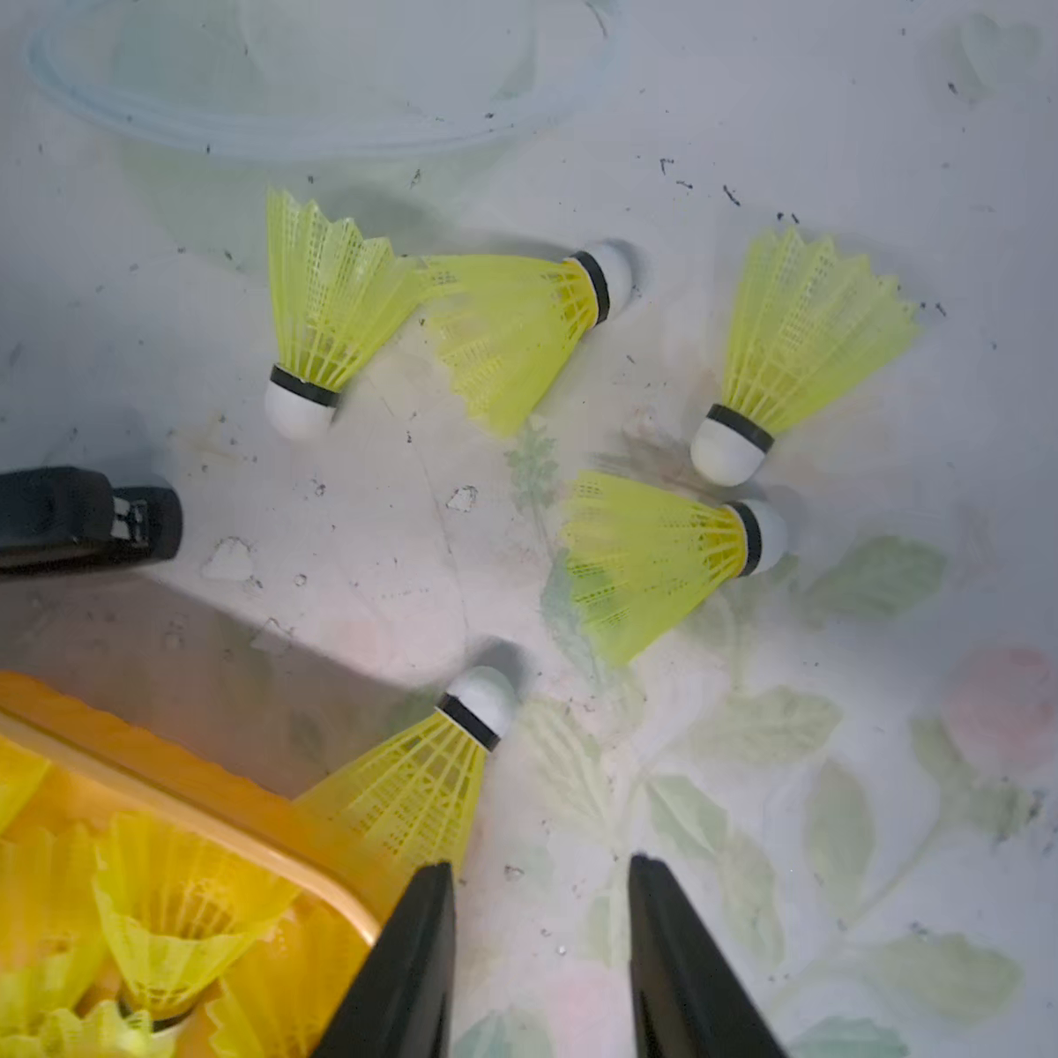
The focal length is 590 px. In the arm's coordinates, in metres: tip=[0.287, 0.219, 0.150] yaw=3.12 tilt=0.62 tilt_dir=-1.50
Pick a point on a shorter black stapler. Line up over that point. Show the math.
Shorter black stapler: pixel (26, 523)
Spot straight below the gripper: (548, 738)
Error right in the image ≈ -0.186 m
Error up in the image ≈ 0.074 m
Image right, in the arm's axes = (cos(yaw), sin(yaw)) = (cos(3.12), sin(3.12)) = (-1.000, 0.022)
Image up, in the arm's axes = (-sin(yaw), cos(yaw)) = (-0.022, -1.000)
Move = error right × image right + error up × image up = -0.186 × (-1.000, 0.022) + 0.074 × (-0.022, -1.000) = (0.184, -0.078) m
Target = tip + move = (0.287, 0.219) + (0.184, -0.078) = (0.471, 0.141) m
Distance to move = √(0.184² + (-0.078)²) = 0.200 m
Lined up to begin with (within 0.02 m)? 0.200 ≥ 0.02, so no
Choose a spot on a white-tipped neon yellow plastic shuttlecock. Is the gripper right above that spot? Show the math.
White-tipped neon yellow plastic shuttlecock: pixel (344, 292)
Spot straight below the gripper: (548, 738)
Error right in the image ≈ -0.077 m
Error up in the image ≈ 0.158 m
Image right, in the arm's axes = (cos(yaw), sin(yaw)) = (cos(3.12), sin(3.12)) = (-1.000, 0.022)
Image up, in the arm's axes = (-sin(yaw), cos(yaw)) = (-0.022, -1.000)
Move = error right × image right + error up × image up = -0.077 × (-1.000, 0.022) + 0.158 × (-0.022, -1.000) = (0.074, -0.160) m
Target = tip + move = (0.287, 0.219) + (0.074, -0.160) = (0.361, 0.059) m
Distance to move = √(0.074² + (-0.160)²) = 0.176 m
Lined up (within 0.02 m)? 0.176 ≥ 0.02, so no
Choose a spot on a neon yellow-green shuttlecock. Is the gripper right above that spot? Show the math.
Neon yellow-green shuttlecock: pixel (191, 905)
Spot straight below the gripper: (548, 738)
Error right in the image ≈ -0.113 m
Error up in the image ≈ -0.043 m
Image right, in the arm's axes = (cos(yaw), sin(yaw)) = (cos(3.12), sin(3.12)) = (-1.000, 0.022)
Image up, in the arm's axes = (-sin(yaw), cos(yaw)) = (-0.022, -1.000)
Move = error right × image right + error up × image up = -0.113 × (-1.000, 0.022) + (-0.043) × (-0.022, -1.000) = (0.114, 0.041) m
Target = tip + move = (0.287, 0.219) + (0.114, 0.041) = (0.401, 0.260) m
Distance to move = √(0.114² + 0.041²) = 0.121 m
Lined up (within 0.02 m)? 0.121 ≥ 0.02, so no
